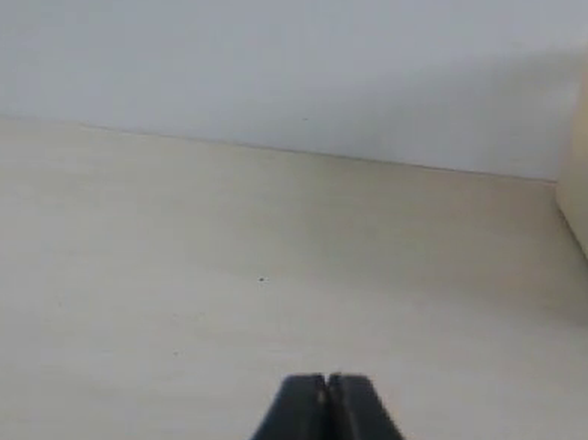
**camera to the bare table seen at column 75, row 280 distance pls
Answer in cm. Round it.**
49 cm

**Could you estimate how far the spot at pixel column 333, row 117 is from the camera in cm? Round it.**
67 cm

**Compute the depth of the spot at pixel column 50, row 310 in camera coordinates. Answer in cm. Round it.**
46 cm

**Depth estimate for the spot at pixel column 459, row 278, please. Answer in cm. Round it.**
52 cm

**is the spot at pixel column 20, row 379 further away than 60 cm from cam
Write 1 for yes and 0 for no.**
0

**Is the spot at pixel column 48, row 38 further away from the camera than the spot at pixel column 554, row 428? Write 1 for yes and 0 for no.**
1

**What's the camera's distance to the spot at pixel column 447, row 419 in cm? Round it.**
40 cm

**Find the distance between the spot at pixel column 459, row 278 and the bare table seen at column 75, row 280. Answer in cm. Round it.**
26 cm

